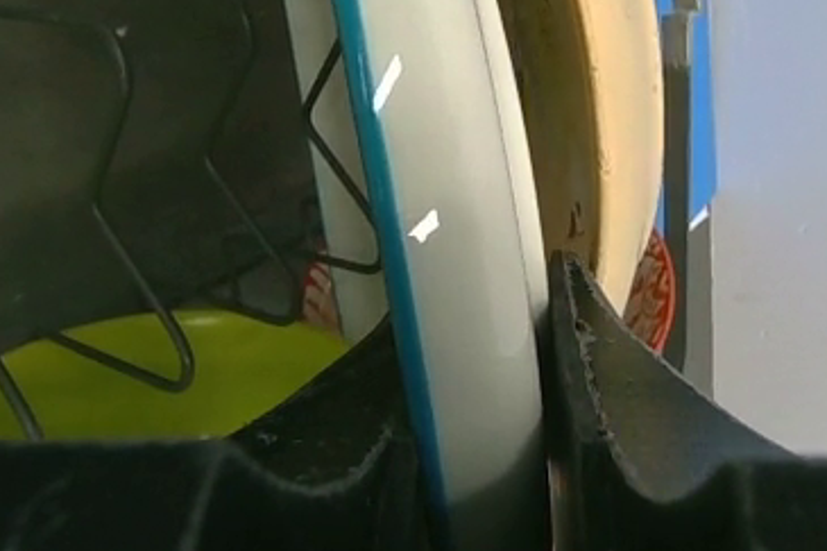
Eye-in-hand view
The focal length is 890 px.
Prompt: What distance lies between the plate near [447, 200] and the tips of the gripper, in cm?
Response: Something like 6.6cm.

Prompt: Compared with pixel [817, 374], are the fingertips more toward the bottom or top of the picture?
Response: The fingertips are closer to the top edge than pixel [817, 374].

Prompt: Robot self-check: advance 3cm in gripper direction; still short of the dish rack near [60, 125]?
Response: Yep

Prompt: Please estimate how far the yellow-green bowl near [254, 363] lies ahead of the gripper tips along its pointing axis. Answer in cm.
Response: I'd say 3.0cm.

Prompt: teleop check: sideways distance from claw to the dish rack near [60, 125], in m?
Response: My estimate is 0.125m to the left.

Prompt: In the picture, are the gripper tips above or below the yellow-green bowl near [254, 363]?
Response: In the picture, the gripper tips are above the yellow-green bowl near [254, 363].

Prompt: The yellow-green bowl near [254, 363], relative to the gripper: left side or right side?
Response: Should be left.

